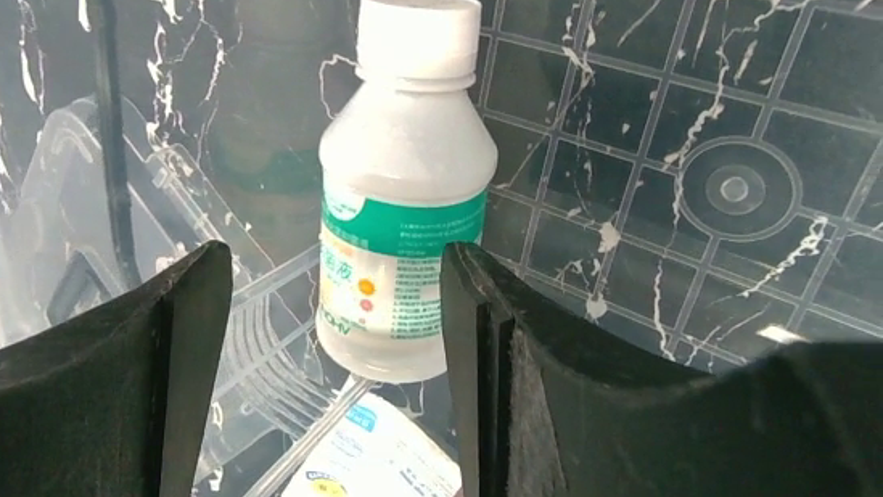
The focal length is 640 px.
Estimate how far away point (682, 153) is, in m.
0.15
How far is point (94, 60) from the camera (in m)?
0.28
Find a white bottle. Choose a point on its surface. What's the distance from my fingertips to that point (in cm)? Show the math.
Where the fingertips would meet: at (335, 252), depth ≈ 14.9 cm
White bottle: at (409, 151), depth ≈ 15.1 cm
Ahead = object depth - fingertip depth = 15.1 - 14.9 = 0.2 cm
Right of the fingertips ≈ 1.8 cm
Down from the fingertips ≈ -2.4 cm
Distance = √(ahead² + right² + down²) = √(0.2² + 1.8² + (-2.4)²) = 3.0 cm
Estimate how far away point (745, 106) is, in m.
0.14
